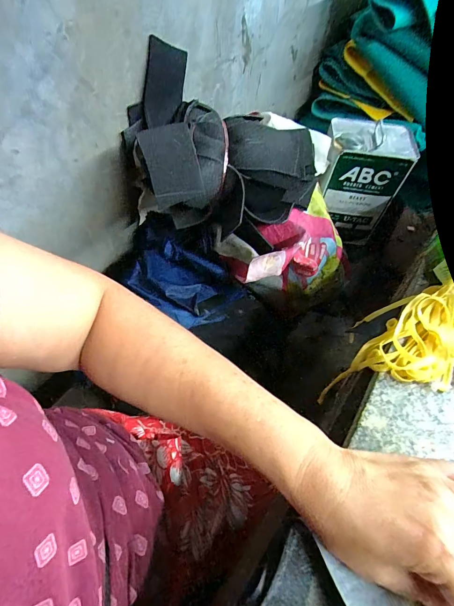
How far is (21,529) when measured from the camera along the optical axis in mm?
162

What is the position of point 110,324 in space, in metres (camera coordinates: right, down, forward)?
(-0.089, 0.016, 0.250)

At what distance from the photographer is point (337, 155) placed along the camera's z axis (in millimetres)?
595

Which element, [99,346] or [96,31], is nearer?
[99,346]

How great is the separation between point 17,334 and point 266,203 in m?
0.412

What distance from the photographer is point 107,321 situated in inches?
9.88

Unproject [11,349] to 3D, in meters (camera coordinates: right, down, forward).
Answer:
(-0.131, 0.028, 0.201)

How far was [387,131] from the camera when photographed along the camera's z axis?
0.617m

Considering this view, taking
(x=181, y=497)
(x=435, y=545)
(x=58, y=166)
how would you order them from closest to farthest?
(x=435, y=545)
(x=181, y=497)
(x=58, y=166)

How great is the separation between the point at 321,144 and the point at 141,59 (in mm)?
317

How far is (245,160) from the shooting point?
482 millimetres

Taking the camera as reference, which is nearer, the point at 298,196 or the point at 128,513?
the point at 128,513

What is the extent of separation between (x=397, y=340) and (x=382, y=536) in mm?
179

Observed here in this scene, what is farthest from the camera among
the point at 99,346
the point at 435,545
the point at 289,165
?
the point at 289,165

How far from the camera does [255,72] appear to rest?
0.652m

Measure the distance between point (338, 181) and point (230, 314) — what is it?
0.350 metres

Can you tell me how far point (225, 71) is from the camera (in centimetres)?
58.6

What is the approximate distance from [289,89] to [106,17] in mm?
520

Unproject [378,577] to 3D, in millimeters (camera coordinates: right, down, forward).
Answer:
(90, 162, 194)

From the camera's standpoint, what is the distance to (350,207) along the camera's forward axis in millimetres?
678

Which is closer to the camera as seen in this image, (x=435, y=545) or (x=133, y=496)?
(x=435, y=545)

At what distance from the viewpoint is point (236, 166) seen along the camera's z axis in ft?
1.588

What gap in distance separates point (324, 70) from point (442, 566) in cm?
94.8
